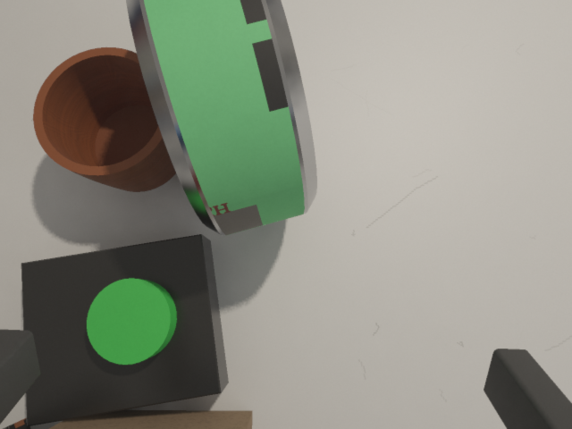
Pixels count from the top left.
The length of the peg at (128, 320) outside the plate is 0.3 inches.
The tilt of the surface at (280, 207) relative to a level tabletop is 78°.
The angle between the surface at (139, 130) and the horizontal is 0°.
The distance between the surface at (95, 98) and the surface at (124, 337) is 3.6 inches.
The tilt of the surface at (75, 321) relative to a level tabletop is 0°.
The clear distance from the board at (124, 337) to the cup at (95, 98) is 0.9 inches.
